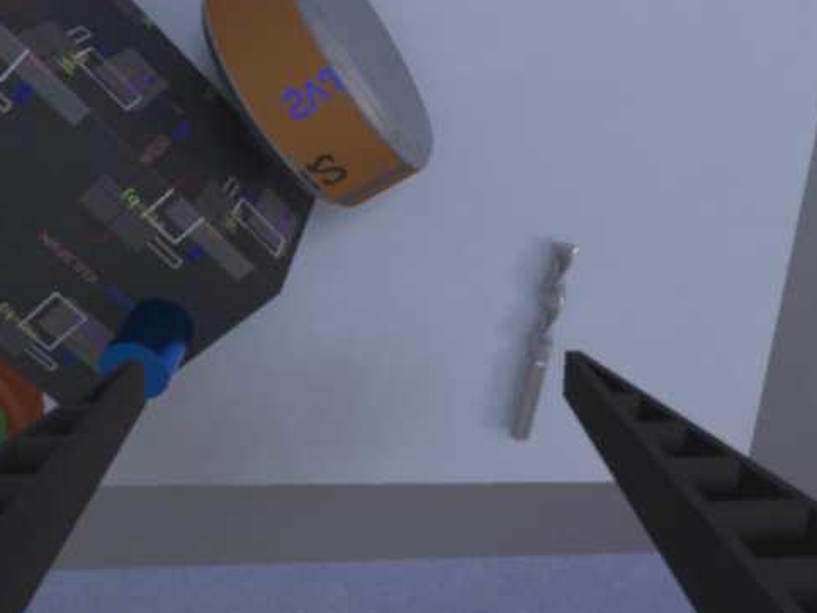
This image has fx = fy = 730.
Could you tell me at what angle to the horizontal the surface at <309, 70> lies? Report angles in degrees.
12

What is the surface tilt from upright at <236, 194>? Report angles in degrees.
0

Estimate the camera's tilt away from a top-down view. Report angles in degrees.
32

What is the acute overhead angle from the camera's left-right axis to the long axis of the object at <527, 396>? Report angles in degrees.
84

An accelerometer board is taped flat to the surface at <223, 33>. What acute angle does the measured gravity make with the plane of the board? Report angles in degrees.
49

